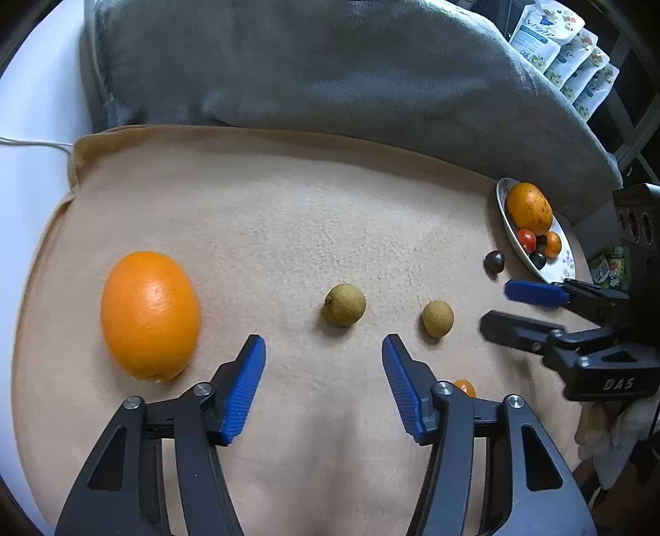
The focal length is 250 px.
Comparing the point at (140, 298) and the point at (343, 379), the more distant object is the point at (343, 379).
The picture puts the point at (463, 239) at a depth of 23.5 cm.
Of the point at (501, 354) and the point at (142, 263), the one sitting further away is the point at (501, 354).
